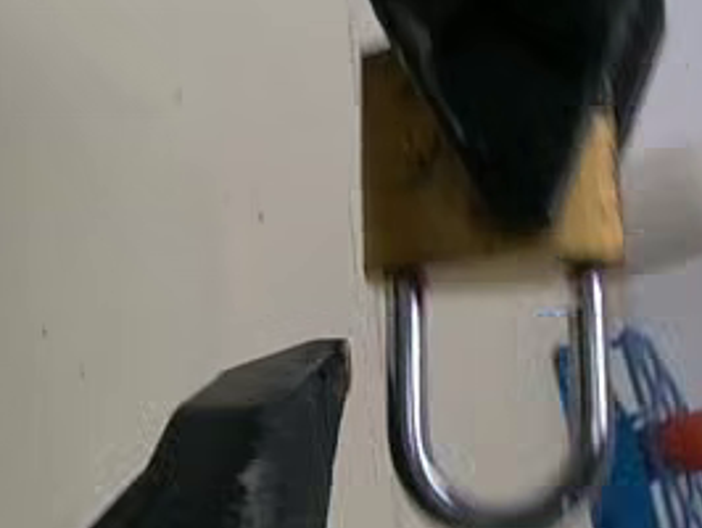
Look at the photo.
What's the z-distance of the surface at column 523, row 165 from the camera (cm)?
about 8.8 centimetres
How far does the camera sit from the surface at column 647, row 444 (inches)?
about 24.0 inches
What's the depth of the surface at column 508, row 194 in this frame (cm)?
about 8.9 centimetres
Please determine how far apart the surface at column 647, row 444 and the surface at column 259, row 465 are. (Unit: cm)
about 57.2 centimetres
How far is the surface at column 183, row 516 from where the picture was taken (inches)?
about 2.8 inches
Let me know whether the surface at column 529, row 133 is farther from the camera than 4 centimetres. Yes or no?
yes
